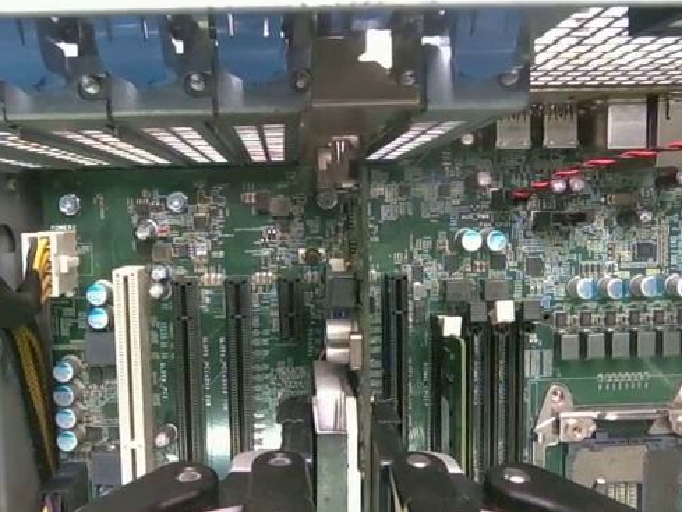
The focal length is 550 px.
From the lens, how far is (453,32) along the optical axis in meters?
0.10

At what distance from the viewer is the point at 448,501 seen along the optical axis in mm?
95

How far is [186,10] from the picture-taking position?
0.212 feet

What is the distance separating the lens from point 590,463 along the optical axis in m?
0.23

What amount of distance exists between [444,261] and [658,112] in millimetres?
91

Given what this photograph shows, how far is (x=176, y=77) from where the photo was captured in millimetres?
99

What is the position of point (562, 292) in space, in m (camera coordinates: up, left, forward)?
(-0.015, -0.089, 0.228)

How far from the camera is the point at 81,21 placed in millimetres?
96

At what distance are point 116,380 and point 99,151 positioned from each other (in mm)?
102

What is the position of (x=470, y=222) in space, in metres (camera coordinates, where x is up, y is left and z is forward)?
(0.013, -0.051, 0.223)

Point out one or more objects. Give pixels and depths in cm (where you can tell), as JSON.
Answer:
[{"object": "gpu", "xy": [335, 420]}, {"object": "slot covers", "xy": [251, 50], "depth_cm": 9.3}]

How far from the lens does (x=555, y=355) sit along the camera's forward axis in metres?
0.23

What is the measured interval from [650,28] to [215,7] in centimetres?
7.1

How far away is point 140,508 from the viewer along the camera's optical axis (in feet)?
0.29

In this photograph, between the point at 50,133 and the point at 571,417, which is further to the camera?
the point at 571,417

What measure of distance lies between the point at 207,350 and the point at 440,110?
14.4 cm

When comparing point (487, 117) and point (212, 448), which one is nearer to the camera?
point (487, 117)
